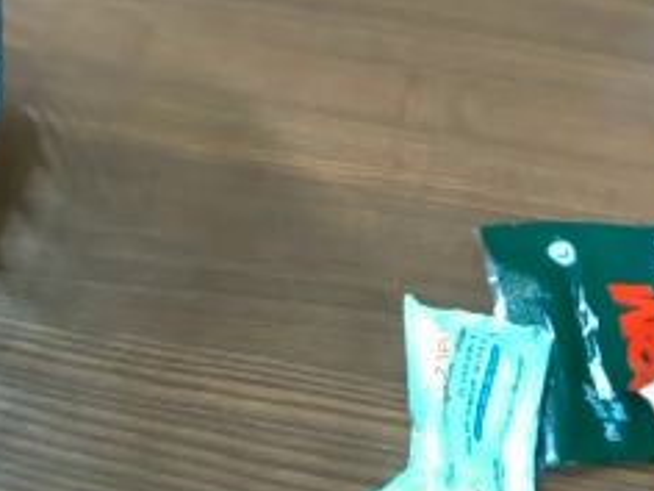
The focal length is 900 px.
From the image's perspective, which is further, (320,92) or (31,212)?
(320,92)

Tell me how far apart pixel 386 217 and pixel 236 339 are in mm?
115

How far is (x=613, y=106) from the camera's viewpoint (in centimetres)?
58.7

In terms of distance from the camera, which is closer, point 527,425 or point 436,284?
point 527,425

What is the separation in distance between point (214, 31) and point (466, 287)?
0.750 ft

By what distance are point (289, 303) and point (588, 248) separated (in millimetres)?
173

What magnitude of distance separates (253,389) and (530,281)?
16.1cm

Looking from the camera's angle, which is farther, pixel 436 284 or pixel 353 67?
pixel 353 67

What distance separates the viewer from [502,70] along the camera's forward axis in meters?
0.589

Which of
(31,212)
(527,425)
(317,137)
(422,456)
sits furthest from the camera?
(317,137)

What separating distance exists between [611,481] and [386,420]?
4.47 inches

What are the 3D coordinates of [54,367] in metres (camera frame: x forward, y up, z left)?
(0.426, -0.057, 0.128)

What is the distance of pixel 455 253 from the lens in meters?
0.499

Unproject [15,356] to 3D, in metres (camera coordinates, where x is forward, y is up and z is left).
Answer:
(0.425, -0.052, 0.146)

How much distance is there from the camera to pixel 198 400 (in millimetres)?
428

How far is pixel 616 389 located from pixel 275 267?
18.4cm

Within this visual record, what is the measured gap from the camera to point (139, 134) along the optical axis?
51.1 cm

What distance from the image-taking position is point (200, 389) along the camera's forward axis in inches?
16.97

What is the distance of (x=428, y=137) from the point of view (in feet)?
1.793

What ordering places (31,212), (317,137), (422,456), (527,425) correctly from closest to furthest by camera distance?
(422,456) < (527,425) < (31,212) < (317,137)

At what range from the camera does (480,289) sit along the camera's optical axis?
1.604 ft

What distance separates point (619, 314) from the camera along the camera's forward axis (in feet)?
1.561

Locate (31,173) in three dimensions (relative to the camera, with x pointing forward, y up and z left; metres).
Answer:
(0.484, 0.039, 0.158)
